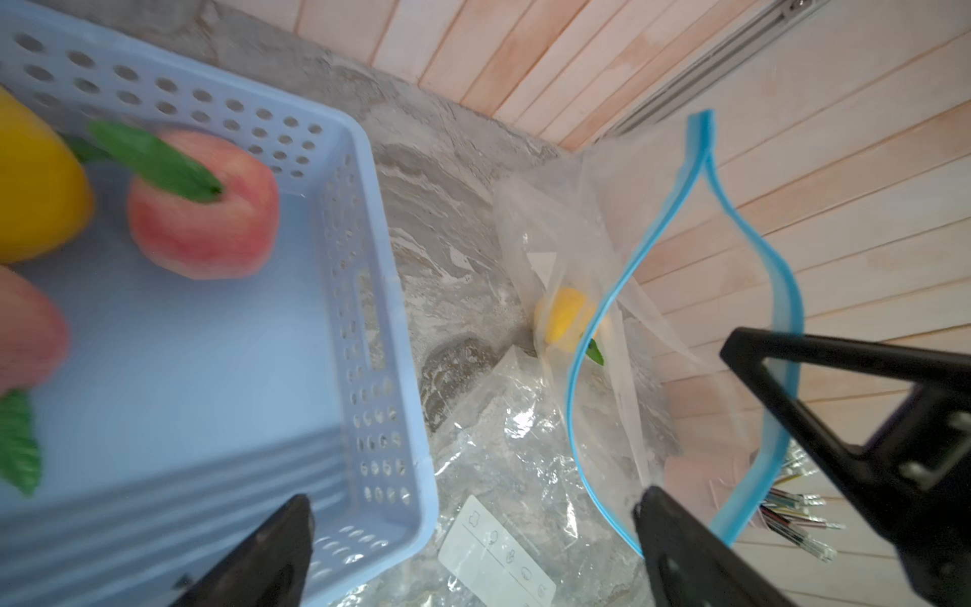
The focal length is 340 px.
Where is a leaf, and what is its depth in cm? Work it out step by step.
Pixel: (133, 146)
Opposite edges: (143, 178), (164, 142)
Apparent size = √((164 - 143)² + (178 - 142)²) = 42 px
Actual size ≈ 1.9 cm
Distance from the camera = focal length × actual size / apparent size = 340 × 1.9 / 42 = 15.4 cm
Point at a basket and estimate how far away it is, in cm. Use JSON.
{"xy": [230, 395], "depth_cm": 20.9}
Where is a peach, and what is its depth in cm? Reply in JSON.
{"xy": [207, 241], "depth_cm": 17.6}
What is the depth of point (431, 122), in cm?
40.7
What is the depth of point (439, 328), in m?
0.327
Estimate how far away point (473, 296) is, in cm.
36.8
